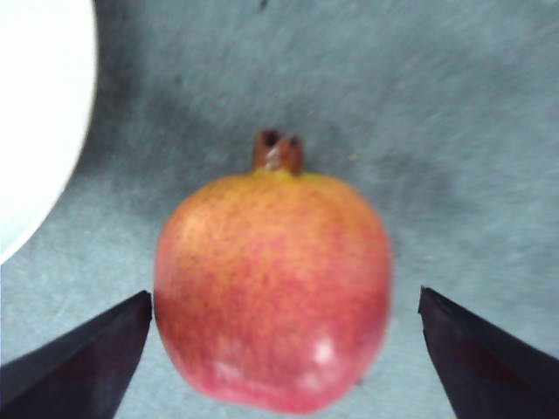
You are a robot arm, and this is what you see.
### the camera and the spot at pixel <371, 122> less than 10 inches apart? True or false?
True

### the camera and the spot at pixel <348, 265> less than 2 inches apart? True or false?
False

### the camera and the spot at pixel <165, 38> less than 10 inches apart? True or false?
True

### the camera and the spot at pixel <546, 272> less than 3 inches apart? True or false?
False

### the camera and the spot at pixel <4, 230> less than 3 inches apart? True or false?
False

